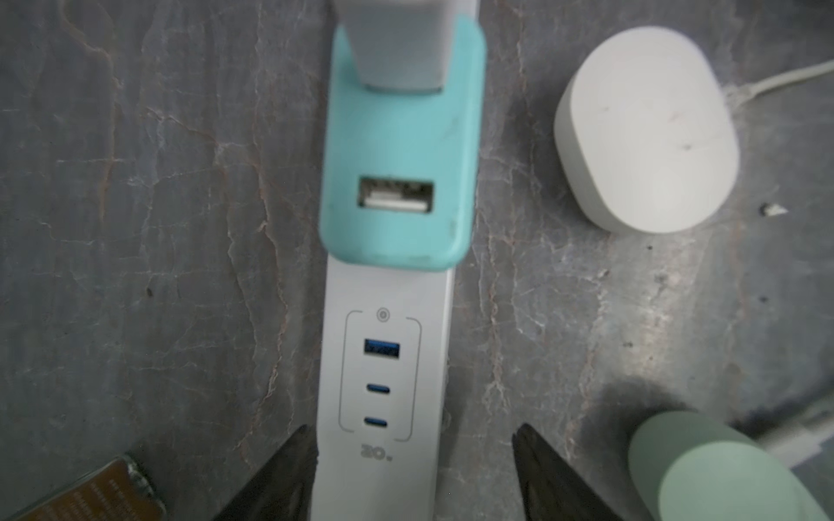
Input: What translation, sideways and vertical only, points the jaws at the power strip at (386,308), in cm? Leave out the unit. Count left and down as positive.
Output: [0.9, -3.2]
Input: How far forward along the gripper's pointing direction does the power strip at (386,308) sit relative to the gripper's fingertips, in cm? Leave out the unit.
Output: 1.8
